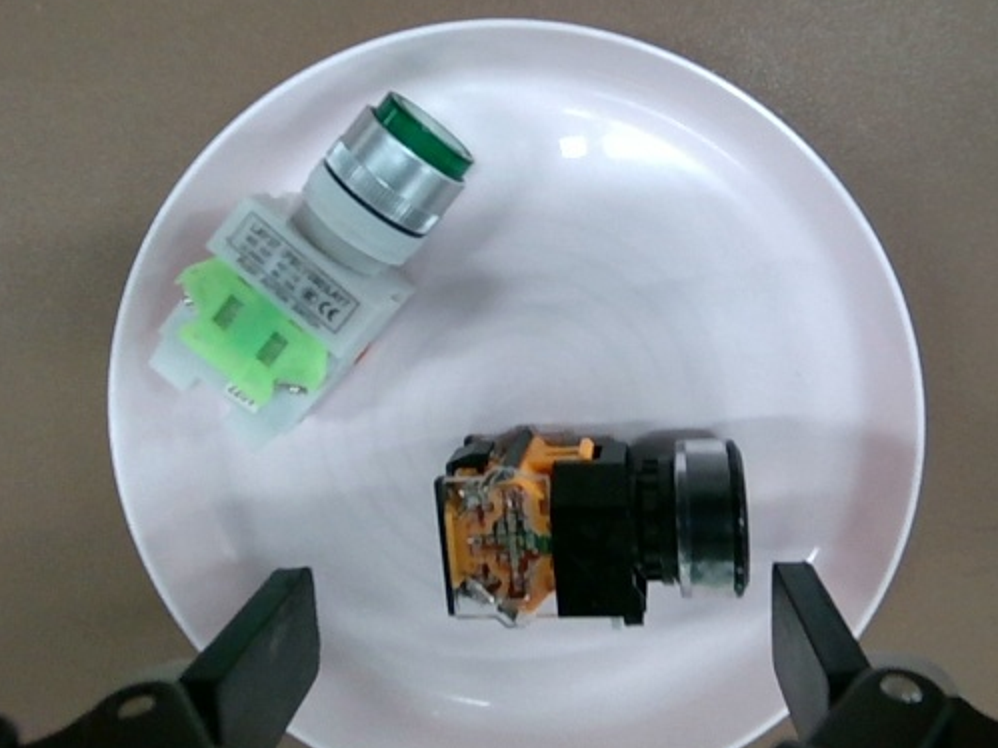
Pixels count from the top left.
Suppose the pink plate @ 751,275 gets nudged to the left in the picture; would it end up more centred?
Yes
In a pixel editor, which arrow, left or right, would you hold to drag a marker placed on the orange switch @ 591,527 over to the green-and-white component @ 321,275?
Left
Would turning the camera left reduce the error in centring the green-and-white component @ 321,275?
Yes
